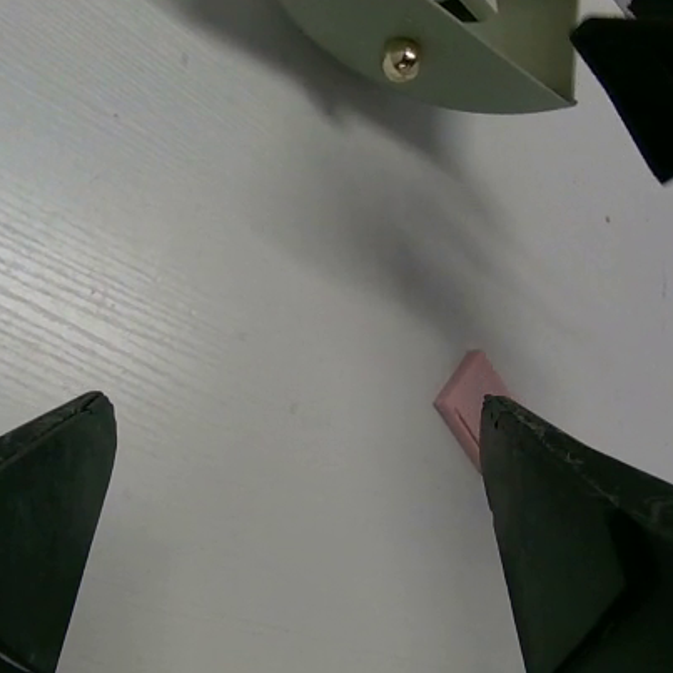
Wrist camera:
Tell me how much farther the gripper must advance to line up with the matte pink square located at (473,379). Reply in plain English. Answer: The remaining forward travel before the fingers are even with the matte pink square located at (473,379) is 6.8 inches.
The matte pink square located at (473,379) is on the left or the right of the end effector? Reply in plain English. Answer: Relative to my fingers, the matte pink square located at (473,379) is on my right.
